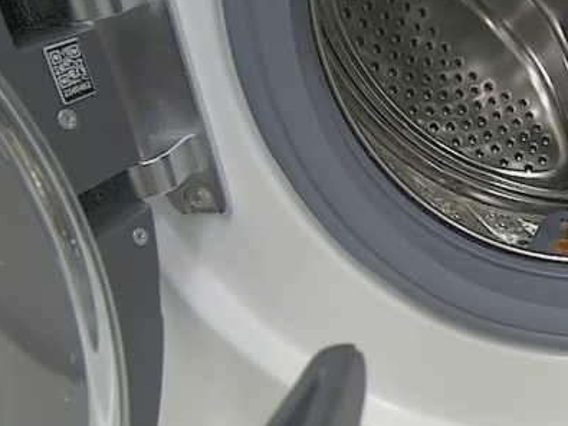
depth separation the point at x=468, y=264 to the point at x=449, y=164:
343 millimetres
nearest to cam (the point at x=249, y=317|the point at x=235, y=42):
the point at x=235, y=42
the point at x=416, y=102 z-depth:
726 millimetres
distance from camera to the point at x=237, y=51:
353 millimetres
the point at x=128, y=279 depth from viewpoint:
338 millimetres
direct distance the point at x=128, y=279–the point at x=416, y=102:
456 millimetres
